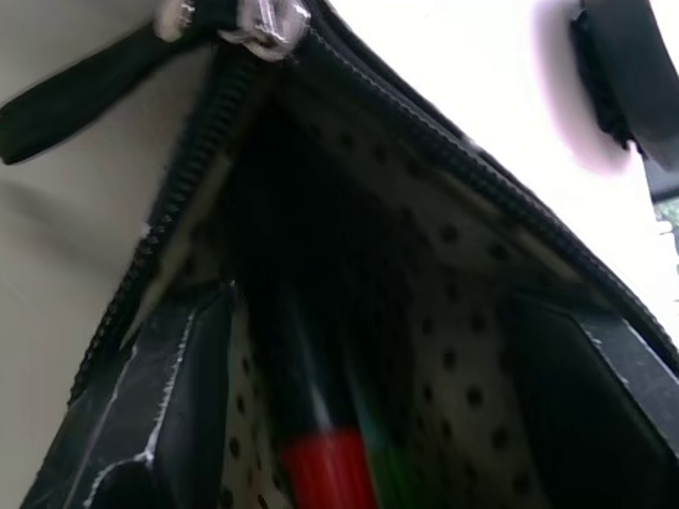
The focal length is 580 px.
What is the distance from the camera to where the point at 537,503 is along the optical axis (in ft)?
0.271

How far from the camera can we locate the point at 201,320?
0.247 ft

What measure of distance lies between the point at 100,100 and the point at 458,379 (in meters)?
0.075

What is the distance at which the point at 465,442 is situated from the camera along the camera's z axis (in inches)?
3.82

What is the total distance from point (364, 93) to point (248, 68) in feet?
0.053

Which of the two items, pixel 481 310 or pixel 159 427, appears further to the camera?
pixel 481 310

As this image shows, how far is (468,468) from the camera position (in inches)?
3.80

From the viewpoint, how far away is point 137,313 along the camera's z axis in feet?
0.241

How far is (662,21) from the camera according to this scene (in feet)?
1.276

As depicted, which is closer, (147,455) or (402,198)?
(147,455)

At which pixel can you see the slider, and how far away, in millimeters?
(250,5), 72 millimeters

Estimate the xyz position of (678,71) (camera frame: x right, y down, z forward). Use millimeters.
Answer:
(229, -124, 393)

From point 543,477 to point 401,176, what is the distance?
0.047 metres

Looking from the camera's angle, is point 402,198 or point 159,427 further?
point 402,198

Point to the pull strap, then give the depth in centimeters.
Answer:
(79, 90), 9.3 centimeters

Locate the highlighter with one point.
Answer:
(398,495)

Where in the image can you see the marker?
(330, 495)

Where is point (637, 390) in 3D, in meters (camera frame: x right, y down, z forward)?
(0.032, 0.015, 0.063)

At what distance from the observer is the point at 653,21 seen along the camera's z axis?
382 mm

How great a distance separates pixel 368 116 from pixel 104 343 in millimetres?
46

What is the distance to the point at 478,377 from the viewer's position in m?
0.095
